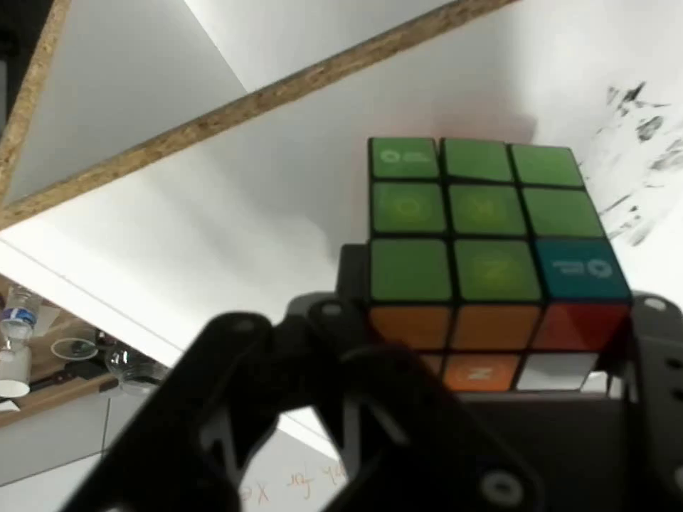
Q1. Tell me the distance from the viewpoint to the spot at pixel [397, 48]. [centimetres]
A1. 14.9 centimeters.

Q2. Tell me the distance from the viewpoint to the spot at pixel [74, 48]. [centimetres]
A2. 25.7 centimeters.

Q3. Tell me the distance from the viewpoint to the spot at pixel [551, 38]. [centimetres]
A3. 14.9 centimeters.

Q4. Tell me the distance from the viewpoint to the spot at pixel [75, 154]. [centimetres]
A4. 22.1 centimeters.

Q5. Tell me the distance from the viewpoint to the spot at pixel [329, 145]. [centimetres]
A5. 17.0 centimeters.

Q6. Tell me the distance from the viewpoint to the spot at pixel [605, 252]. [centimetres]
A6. 12.9 centimeters.

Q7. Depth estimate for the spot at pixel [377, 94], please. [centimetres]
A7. 15.8 centimeters.

